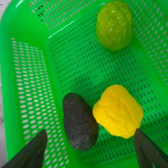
Q1. How far is the green basket located at (x=26, y=80) from the end effector fingertips, in centimeters?
A1. 15.4

Q2. After going 5.1 cm forward, am I still short of the yellow-green fruit located at (x=114, y=25)? True or false?
A2. True

Q3. Where does the yellow fruit located at (x=117, y=112) sit, left or right, with respect to the gripper?
A3. right

Q4. Along the approach axis, how far is the yellow fruit located at (x=117, y=112) ahead of the jaws, in centimeters?
A4. 3.6

Q5. By how much, and which way, is the yellow-green fruit located at (x=114, y=25) off to the side of the gripper, in centimeters?
A5. right 3.9

